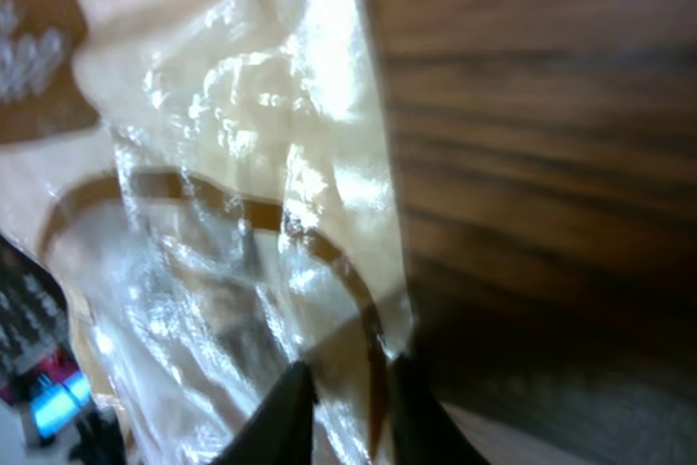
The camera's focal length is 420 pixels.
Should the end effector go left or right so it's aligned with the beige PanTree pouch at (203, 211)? left
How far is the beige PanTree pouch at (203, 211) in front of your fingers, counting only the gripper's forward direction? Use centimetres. around 2.6 centimeters
